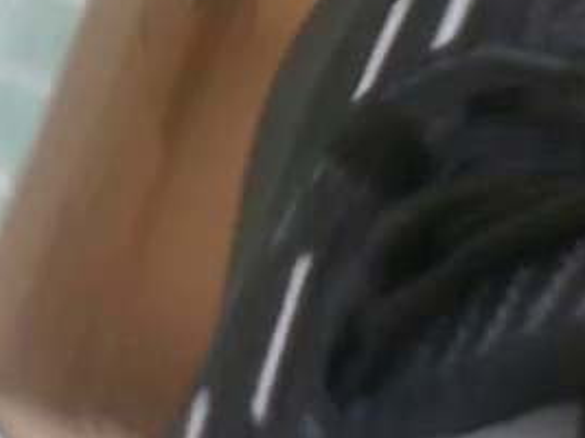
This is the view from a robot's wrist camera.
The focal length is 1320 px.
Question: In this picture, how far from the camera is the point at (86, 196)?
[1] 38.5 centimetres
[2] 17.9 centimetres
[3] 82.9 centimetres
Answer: 1

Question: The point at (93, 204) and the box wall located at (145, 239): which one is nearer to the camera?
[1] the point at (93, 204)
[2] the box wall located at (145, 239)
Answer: 1

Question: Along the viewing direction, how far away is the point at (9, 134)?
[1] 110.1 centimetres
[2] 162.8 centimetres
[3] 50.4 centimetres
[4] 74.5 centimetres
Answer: 3

